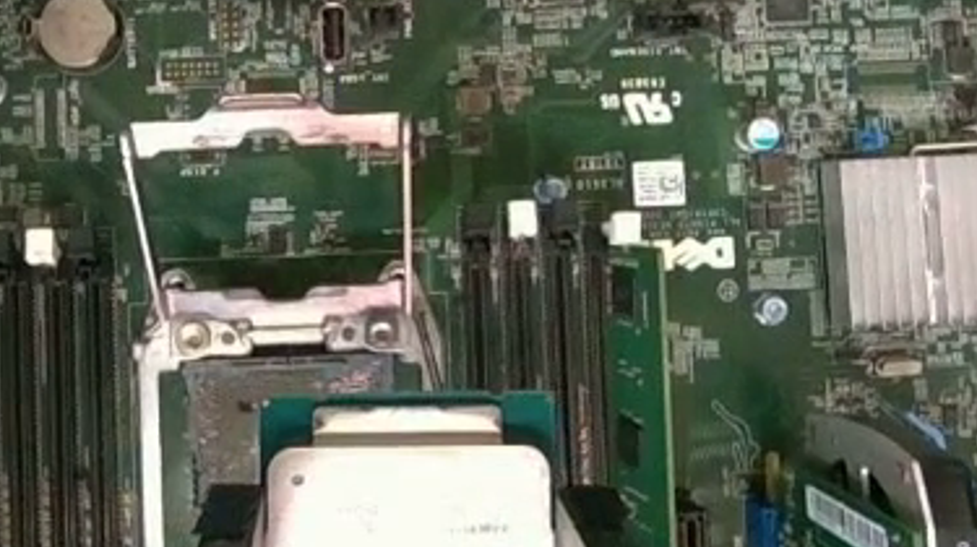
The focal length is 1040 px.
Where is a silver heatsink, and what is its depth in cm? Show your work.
Location: (926, 253)
Edges: (919, 157), (931, 329)
Apparent size = √((931 − 919)² + (329 − 157)²) = 172 px
Actual size ≈ 4.1 cm
Distance from the camera = focal length × actual size ÷ apparent size = 1040 × 4.1 ÷ 172 = 24.8 cm
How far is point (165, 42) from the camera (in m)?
0.27
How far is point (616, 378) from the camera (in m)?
0.24
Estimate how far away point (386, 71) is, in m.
0.26
